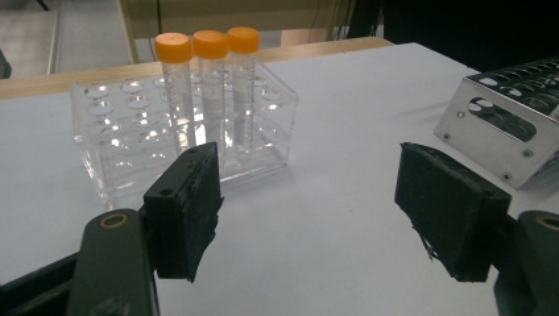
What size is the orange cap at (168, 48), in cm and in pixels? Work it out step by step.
Real size ≈ 2.0 cm
Edges: (156, 48), (191, 48)
Size in the image = 191 - 156 = 35 px
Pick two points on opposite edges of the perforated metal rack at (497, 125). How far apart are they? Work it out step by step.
Real size ≈ 11.2 cm
Edges: (496, 71), (496, 174)
Size in the image = 174 - 71 = 103 px
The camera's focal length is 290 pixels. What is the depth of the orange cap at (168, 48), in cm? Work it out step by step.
Depth = focal length * real size / size in the image = 290 * 2.0 / 35 = 16.6 cm
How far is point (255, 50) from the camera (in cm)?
19.0
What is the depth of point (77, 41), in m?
2.08
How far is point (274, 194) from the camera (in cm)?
24.6
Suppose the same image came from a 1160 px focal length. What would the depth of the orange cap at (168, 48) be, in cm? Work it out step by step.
Depth = focal length * real size / size in the image = 1160 * 2.0 / 35 = 66.3 cm
